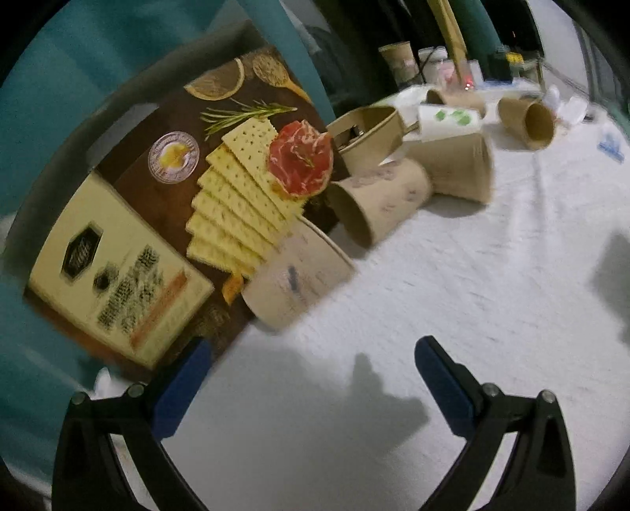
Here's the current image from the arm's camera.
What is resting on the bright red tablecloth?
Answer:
The tablecloth is white, not red, and it has brown paper cups and a package with crackers pictured on it.
Depth to the pale cup near (293, 281), please. Report lengths in cm. Number only.
Answer:
18.8
Find the distance between the spot at pixel (173, 196) and the camera. Report lengths in cm. Number only.
Answer:
16.3
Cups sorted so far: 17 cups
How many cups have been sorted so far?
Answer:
So far, 17 cups have been sorted.
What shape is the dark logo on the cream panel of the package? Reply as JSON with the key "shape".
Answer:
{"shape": "hexagon"}
Guess how far the cracker box near (165, 204) is from the lens. Report lengths in cm. Number only.
Answer:
16.1
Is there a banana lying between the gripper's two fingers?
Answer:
No, there is no banana between the gripper's fingers.
